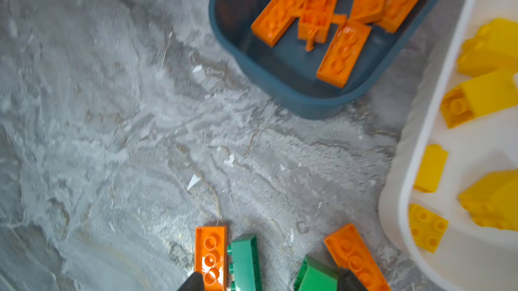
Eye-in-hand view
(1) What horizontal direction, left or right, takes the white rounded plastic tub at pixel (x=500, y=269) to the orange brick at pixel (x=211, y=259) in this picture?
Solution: left
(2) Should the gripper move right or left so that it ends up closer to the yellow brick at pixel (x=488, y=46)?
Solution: right
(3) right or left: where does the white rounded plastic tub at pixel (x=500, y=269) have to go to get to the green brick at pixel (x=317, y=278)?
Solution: left
